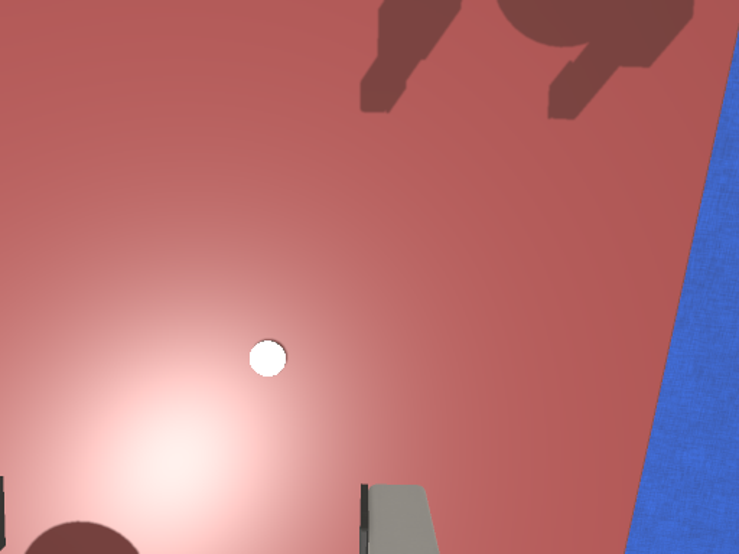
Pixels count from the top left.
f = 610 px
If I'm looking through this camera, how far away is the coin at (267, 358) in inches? 14.2 inches
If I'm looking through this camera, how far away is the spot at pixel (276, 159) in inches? 13.7 inches
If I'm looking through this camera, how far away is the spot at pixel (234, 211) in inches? 13.9 inches
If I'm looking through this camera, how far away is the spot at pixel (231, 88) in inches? 13.5 inches
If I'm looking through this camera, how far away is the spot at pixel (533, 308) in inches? 14.1 inches
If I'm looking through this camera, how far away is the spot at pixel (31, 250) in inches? 14.0 inches
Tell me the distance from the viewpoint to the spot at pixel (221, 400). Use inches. 14.4 inches
